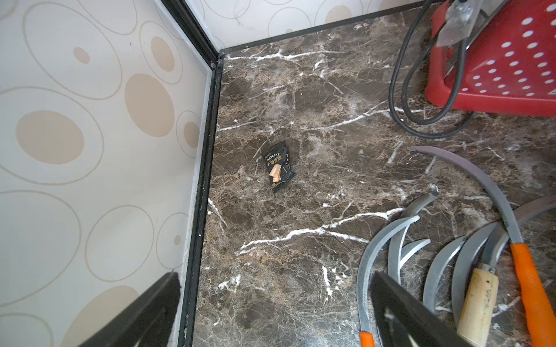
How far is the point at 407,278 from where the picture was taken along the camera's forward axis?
0.896 ft

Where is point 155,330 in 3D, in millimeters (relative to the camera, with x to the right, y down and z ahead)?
(-48, 59, 78)

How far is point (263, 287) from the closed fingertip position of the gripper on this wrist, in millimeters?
259

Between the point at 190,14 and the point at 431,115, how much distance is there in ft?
1.70

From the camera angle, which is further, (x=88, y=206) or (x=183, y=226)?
(x=183, y=226)

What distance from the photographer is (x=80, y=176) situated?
0.25 m

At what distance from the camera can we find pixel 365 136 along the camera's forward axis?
34.0 centimetres

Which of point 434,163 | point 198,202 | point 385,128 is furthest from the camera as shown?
point 198,202

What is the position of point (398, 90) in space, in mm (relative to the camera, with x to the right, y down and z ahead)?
(217, -137, 345)

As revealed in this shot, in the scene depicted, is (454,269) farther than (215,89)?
No

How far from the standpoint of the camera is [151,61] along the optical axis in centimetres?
36.8

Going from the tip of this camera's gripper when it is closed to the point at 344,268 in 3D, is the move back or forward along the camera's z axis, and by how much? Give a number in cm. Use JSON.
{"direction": "forward", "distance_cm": 20.1}

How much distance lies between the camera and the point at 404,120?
0.33 m

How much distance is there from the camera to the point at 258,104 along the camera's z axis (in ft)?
1.37

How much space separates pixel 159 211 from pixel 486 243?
51.0cm

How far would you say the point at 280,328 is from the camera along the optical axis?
0.30 m

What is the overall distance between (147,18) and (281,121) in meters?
0.31

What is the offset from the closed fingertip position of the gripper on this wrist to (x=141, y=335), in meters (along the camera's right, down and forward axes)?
(-0.047, 0.003, -0.028)

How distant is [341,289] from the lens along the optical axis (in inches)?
11.44

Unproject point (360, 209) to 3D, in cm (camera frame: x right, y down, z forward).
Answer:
(13.6, 5.5, 31.1)

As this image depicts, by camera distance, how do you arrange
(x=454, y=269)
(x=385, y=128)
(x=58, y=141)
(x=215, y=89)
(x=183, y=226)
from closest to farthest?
(x=58, y=141)
(x=454, y=269)
(x=385, y=128)
(x=183, y=226)
(x=215, y=89)

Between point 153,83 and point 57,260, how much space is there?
0.29 metres

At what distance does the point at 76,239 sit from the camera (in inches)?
9.73

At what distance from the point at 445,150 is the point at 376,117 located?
0.11 metres

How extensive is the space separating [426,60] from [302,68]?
22.3 centimetres

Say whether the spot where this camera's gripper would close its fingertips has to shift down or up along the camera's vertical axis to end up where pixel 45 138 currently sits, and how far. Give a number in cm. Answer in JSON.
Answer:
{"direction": "up", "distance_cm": 8.7}
